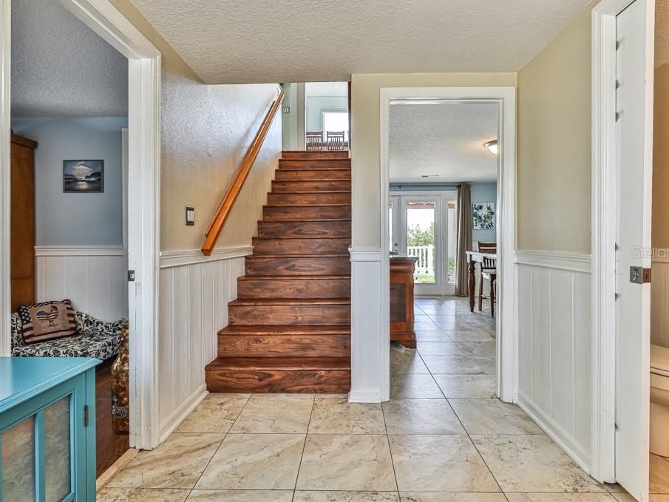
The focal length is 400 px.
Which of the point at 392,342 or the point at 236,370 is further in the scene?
the point at 392,342

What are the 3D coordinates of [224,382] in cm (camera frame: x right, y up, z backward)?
(-74, -88, -264)

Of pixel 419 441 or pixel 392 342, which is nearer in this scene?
pixel 419 441

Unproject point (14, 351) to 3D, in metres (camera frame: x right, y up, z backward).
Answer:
(-2.33, -0.73, -2.82)

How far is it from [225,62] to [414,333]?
9.44ft

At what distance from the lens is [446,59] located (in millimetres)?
2300

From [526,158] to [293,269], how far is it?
2.02 meters

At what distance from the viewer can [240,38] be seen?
6.64 feet

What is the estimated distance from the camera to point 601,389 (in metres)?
1.66

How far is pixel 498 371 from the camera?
259 cm

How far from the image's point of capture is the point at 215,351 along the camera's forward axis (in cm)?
281

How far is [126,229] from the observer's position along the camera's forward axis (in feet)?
11.3

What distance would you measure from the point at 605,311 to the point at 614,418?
431mm

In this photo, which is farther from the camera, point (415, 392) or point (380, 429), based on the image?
point (415, 392)

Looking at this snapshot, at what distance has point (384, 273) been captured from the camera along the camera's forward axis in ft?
8.25

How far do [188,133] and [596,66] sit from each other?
2.06m

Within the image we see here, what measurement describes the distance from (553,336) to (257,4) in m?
2.14

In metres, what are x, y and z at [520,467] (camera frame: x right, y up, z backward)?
(0.83, -0.97, -1.79)

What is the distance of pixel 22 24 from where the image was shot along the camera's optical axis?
203 centimetres

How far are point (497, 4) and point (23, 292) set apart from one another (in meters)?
3.99

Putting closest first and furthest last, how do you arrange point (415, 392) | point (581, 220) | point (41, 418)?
point (41, 418), point (581, 220), point (415, 392)

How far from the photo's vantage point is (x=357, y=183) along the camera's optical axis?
2512 millimetres

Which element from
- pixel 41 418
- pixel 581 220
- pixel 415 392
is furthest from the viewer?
pixel 415 392
